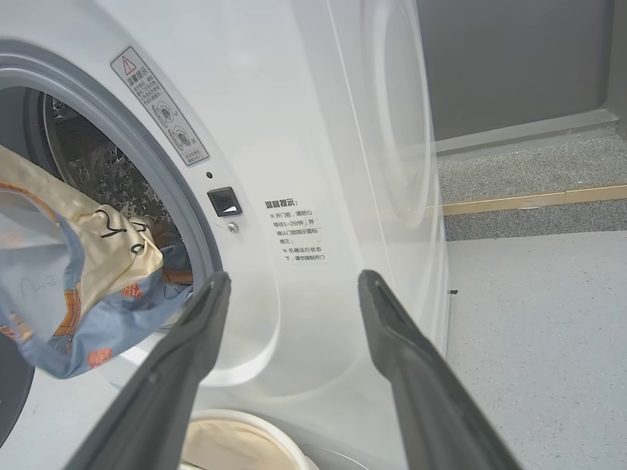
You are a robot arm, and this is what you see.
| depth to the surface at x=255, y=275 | 27.5 cm. |
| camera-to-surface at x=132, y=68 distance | 20.0 cm. |
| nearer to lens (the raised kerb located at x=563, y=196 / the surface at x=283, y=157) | The surface at x=283, y=157. |
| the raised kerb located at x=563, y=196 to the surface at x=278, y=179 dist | 80.9 cm. |
